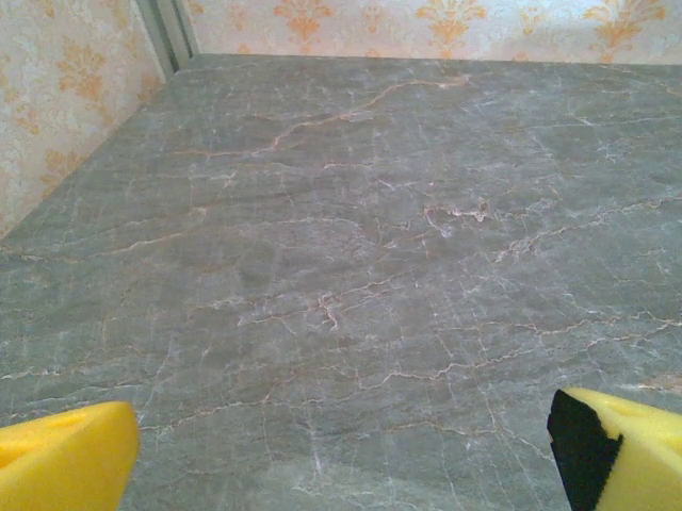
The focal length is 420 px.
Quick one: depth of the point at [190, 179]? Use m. About 0.303 metres.
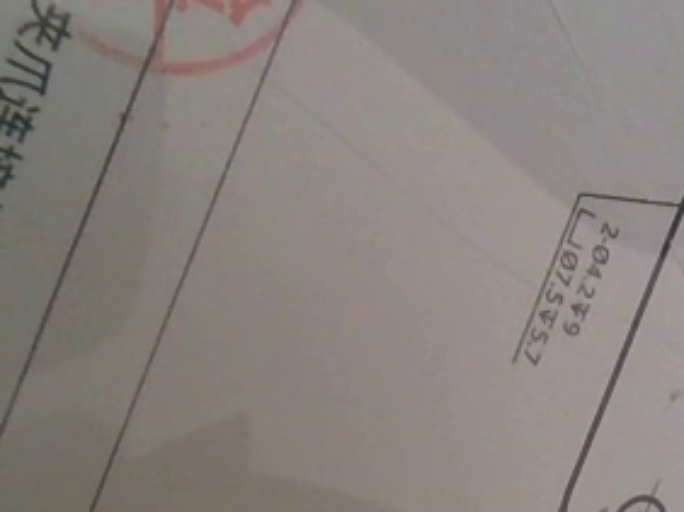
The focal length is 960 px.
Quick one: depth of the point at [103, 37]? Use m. About 0.078 metres.
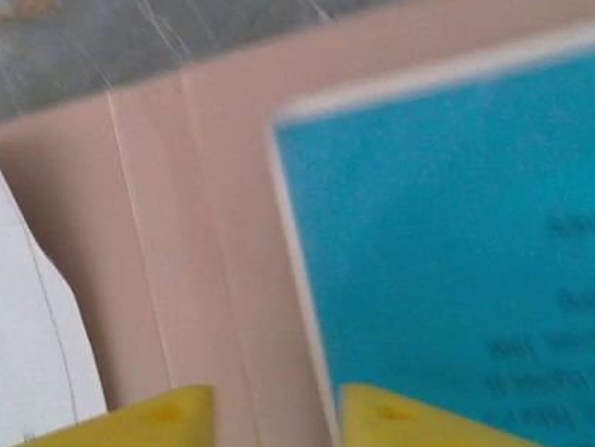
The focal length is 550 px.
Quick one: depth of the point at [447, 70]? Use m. About 0.099 metres.
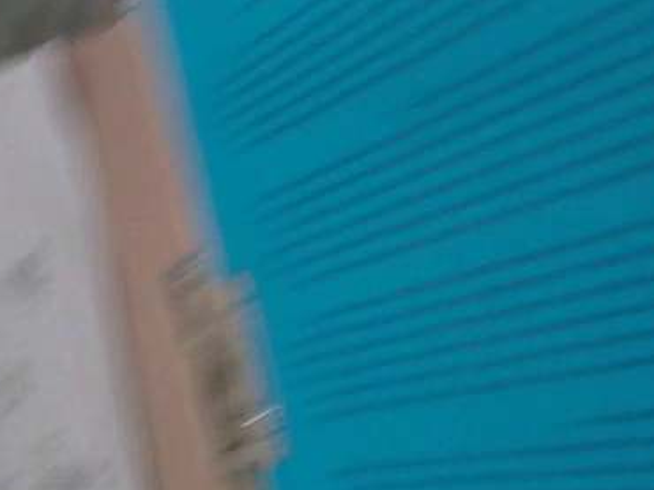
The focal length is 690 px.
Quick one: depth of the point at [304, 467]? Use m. About 0.235 metres.
